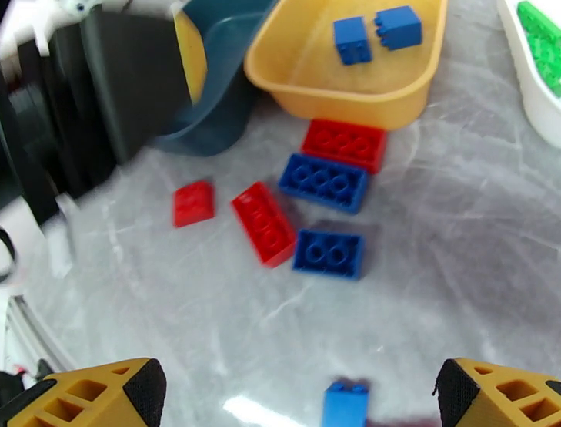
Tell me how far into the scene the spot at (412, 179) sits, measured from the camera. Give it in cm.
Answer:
It's roughly 24.3 centimeters from the lens.
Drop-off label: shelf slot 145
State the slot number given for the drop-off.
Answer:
Slot 145
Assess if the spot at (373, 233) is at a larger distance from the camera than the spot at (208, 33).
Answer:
No.
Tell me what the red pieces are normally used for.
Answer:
They are normally snapped together with other pieces to build toy models.
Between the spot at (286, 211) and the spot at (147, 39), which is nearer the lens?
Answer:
That would be the spot at (147, 39).
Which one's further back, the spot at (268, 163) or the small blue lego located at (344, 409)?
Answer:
I think the spot at (268, 163).
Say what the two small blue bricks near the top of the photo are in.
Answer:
The two small blue bricks are in the yellow-orange bin.
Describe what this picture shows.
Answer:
Red and blue toy bricks lie on a grey marbled surface near several plastic bins, with parts of a gripper visible at the edges.
